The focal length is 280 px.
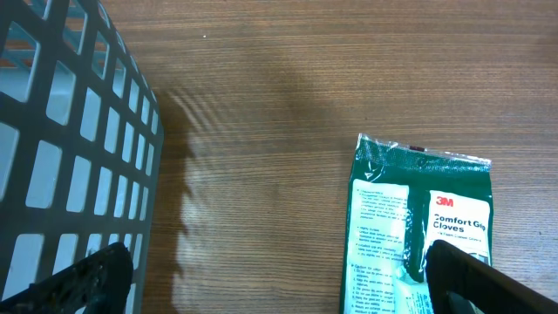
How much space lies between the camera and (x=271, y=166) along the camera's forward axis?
285 mm

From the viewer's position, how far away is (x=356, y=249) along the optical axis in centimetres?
24.9

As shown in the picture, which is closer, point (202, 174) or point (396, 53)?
point (202, 174)

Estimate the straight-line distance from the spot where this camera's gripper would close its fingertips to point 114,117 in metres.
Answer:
0.14

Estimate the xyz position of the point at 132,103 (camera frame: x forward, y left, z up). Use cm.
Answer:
(20.8, 11.0, 4.0)

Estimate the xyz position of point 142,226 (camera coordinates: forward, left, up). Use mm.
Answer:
(237, 116, -58)

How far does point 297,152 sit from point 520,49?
285 mm

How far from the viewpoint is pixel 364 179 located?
26.8 cm

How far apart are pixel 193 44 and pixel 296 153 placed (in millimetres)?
175

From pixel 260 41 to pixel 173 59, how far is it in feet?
0.33

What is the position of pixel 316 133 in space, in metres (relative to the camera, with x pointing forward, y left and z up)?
(0.294, -0.037, 0.025)

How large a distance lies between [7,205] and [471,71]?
0.39m

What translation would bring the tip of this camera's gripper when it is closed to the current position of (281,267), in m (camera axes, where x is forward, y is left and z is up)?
(0.164, -0.001, -0.067)

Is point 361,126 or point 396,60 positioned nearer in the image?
point 361,126

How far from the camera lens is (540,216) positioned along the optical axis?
0.27 metres

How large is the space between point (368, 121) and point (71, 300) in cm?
28.1

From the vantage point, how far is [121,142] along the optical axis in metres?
0.18

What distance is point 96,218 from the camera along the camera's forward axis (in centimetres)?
15.8

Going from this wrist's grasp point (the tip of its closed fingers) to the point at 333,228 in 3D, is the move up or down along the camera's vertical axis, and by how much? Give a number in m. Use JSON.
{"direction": "down", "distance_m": 0.034}

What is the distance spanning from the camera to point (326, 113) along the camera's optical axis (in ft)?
0.98

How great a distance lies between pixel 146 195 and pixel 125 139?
7.0 centimetres

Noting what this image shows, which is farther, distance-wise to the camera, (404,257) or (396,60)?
(396,60)

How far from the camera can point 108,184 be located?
17.3cm

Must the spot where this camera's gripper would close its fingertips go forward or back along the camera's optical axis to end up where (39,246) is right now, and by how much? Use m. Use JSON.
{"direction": "forward", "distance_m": 0.024}

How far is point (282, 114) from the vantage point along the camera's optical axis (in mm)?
300
